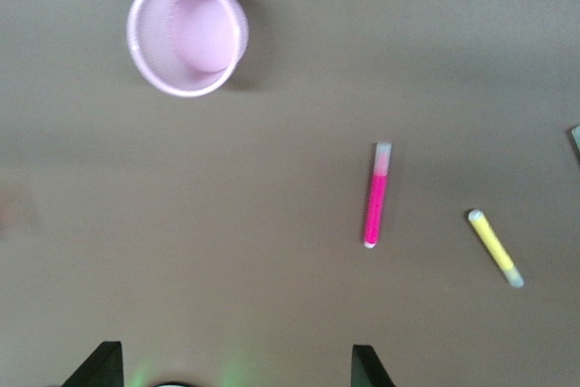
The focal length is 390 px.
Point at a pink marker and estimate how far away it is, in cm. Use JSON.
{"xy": [382, 155], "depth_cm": 43.3}
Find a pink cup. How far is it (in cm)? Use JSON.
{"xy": [186, 25], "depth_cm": 38.5}
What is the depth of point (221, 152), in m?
0.452
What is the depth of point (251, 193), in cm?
47.5
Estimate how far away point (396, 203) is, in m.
0.468
